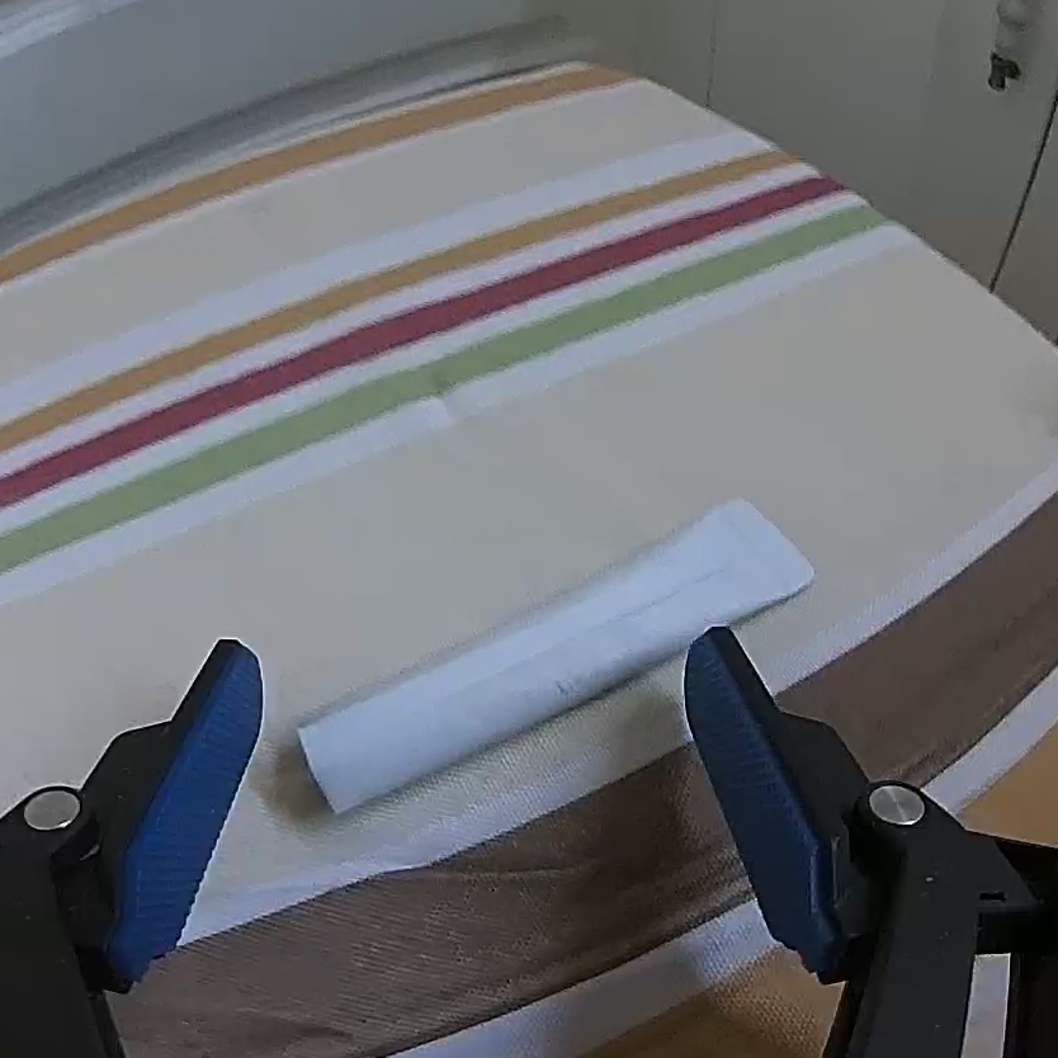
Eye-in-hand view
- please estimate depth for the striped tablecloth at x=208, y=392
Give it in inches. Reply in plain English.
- Seen from the camera, the striped tablecloth at x=208, y=392 lies at a depth of 7.2 inches.
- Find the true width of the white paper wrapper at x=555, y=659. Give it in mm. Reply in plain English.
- The estimated width of the white paper wrapper at x=555, y=659 is 18 millimeters.
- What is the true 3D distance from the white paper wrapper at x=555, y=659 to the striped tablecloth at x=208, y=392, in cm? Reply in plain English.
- The segment joining the white paper wrapper at x=555, y=659 and the striped tablecloth at x=208, y=392 has a length of 11.1 centimeters.
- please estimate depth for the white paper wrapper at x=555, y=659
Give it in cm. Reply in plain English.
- The depth of the white paper wrapper at x=555, y=659 is 12.2 centimeters.
